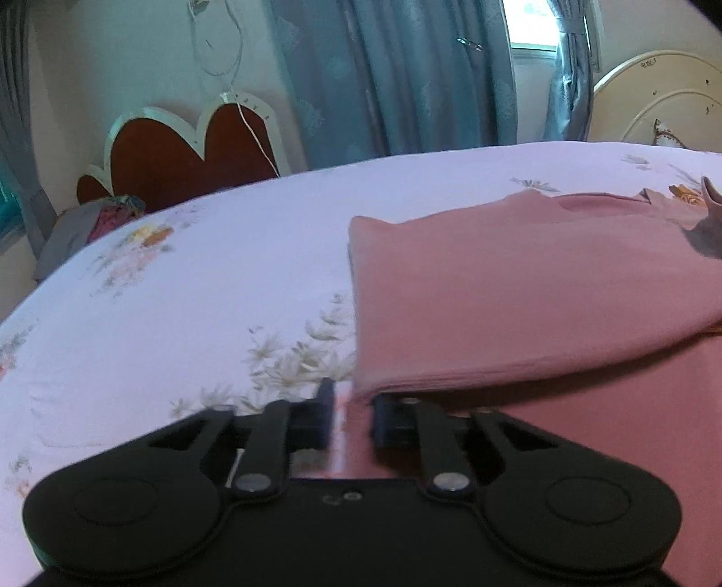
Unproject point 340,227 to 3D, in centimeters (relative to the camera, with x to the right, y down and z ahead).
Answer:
(-1.3, -7.3, 30.8)

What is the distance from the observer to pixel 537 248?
20.0 centimetres

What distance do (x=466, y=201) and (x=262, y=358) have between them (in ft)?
0.774

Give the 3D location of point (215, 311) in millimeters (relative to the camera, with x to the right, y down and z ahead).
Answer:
(-107, 4, 245)

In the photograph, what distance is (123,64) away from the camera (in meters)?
1.060

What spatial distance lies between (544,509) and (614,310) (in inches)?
5.78

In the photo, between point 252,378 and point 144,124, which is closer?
point 252,378

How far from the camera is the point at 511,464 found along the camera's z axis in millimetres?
64

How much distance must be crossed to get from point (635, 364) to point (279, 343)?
206 millimetres

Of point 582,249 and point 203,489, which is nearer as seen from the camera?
point 203,489

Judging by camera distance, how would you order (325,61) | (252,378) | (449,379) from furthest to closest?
(325,61) > (252,378) > (449,379)

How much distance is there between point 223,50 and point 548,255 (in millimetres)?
1542

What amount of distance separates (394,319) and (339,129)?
1208 mm

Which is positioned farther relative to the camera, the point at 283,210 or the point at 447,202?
the point at 283,210

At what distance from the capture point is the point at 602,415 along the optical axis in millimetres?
114

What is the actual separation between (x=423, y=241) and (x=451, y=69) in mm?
1148

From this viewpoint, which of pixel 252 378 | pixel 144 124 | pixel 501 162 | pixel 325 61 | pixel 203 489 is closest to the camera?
pixel 203 489

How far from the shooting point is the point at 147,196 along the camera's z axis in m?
1.450

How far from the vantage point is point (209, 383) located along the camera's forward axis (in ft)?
0.618

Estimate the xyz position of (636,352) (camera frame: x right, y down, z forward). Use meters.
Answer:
(0.141, 0.024, 0.123)

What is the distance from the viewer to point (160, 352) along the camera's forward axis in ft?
0.718

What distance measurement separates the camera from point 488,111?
40.74 inches

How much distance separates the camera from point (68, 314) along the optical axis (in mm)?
301
